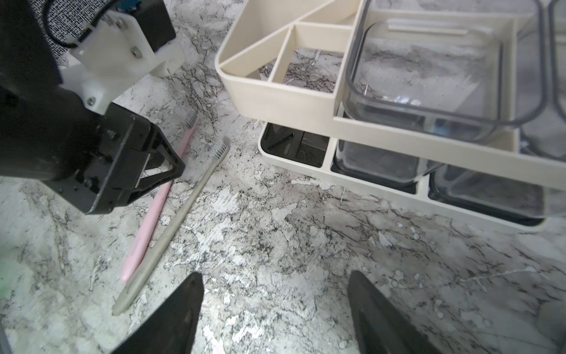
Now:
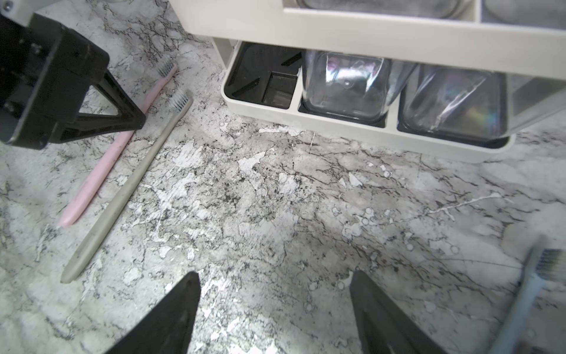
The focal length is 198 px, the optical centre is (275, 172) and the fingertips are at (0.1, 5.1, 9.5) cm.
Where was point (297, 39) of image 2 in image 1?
[342, 136]
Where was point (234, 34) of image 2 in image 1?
[282, 123]
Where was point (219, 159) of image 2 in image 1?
[254, 207]
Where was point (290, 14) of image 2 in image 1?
[339, 122]
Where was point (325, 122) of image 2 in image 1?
[356, 183]
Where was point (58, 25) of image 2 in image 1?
[130, 116]
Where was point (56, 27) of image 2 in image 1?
[128, 117]
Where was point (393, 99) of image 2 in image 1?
[425, 173]
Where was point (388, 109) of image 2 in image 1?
[420, 178]
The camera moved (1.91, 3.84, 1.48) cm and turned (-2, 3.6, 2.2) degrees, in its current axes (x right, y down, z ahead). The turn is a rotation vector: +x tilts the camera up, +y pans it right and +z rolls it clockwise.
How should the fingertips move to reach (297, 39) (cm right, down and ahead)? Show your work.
Match in image 1: (342, 136)
Lens distortion: small
With the camera's turn undone = (342, 136) rotated by (2, -3.6, -2.2) degrees = (327, 127)
Shift in y = 127 - 39 = 88 px
Pixels from centre = 127 - 172 = -45 px
Depth = (focal length * move down - pixels from centre * move ahead) / shift = (198 * 3.84 - (-45) * 1.48) / 88 = (760.32 - (-66.6)) / 88 = 826.92 / 88 = 9.4 cm
Right of the camera ≈ 1.0 cm
Down from the camera ≈ -5.9 cm
Offset = (right, down, depth) - fingertips = (1.0, -5.9, 9.4) - (0.1, 5.1, 9.5) = (0.9, -11.0, -0.1) cm
Between the fingers? no
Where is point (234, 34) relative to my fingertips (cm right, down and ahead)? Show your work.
Match in image 1: (282, 123)
Lens distortion: small
With the camera's turn undone = (282, 123) rotated by (2, -3.6, -2.2) degrees = (268, 116)
Shift in y = 116 - 34 = 82 px
Pixels from centre = 116 - 172 = -56 px
Depth = (focal length * move down - pixels from centre * move ahead) / shift = (198 * 3.84 - (-56) * 1.48) / 82 = (760.32 - (-82.88)) / 82 = 843.2 / 82 = 10.3 cm
Right of the camera ≈ -2.1 cm
Down from the camera ≈ -6.7 cm
Offset = (right, down, depth) - fingertips = (-2.1, -6.7, 10.3) - (0.1, 5.1, 9.5) = (-2.2, -11.8, 0.8) cm
Between the fingers? no
